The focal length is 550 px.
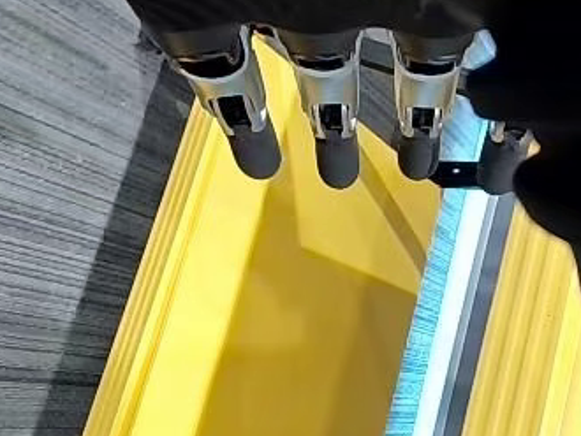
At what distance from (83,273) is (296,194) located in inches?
10.65

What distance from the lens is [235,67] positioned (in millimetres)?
133

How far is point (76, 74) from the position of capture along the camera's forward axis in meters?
0.682

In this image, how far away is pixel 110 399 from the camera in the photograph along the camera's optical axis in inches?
17.43

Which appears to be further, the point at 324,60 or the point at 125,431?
the point at 125,431

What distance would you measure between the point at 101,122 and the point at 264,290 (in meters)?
0.307

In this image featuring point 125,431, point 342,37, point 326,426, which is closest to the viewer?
point 342,37

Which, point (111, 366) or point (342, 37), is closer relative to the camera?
point (342, 37)

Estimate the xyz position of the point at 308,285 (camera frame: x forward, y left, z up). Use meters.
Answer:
(0.591, -0.020, -0.073)

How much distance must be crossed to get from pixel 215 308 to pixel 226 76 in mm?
377

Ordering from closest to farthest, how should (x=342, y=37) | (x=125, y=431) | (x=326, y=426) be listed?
(x=342, y=37), (x=125, y=431), (x=326, y=426)

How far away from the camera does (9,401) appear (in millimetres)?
599

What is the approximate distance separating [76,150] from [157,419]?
352 millimetres

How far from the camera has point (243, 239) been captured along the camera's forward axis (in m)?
0.523

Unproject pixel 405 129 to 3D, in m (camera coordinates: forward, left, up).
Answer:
(0.181, -0.038, 0.029)

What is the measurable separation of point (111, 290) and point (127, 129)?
7.74 inches

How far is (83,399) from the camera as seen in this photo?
653 mm

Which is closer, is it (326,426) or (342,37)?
(342,37)

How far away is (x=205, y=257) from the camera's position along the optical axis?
48.8cm

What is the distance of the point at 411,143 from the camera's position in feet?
0.607

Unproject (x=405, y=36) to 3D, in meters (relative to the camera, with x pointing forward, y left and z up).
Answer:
(0.136, -0.028, 0.043)

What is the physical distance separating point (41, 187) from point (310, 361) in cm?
34.2

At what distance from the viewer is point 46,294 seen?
0.636 metres
